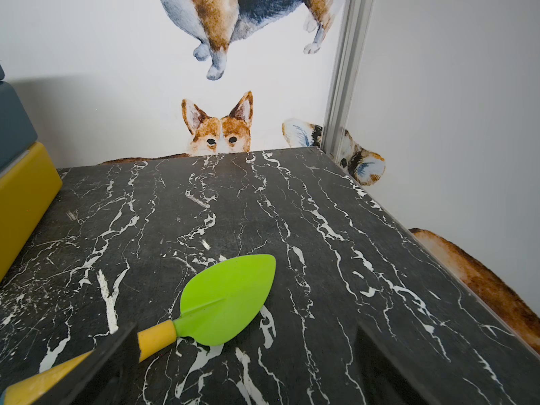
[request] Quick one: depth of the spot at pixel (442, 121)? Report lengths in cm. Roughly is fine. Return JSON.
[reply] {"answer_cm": 33}
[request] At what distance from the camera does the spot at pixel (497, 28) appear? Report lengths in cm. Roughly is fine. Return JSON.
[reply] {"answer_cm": 27}
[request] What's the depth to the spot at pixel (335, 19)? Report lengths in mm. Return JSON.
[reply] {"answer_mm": 439}
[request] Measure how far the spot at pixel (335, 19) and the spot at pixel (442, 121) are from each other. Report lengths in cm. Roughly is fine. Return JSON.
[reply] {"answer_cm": 27}
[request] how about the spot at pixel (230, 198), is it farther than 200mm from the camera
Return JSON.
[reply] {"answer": true}
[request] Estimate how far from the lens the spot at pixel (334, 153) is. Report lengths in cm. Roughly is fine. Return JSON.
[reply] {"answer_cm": 56}
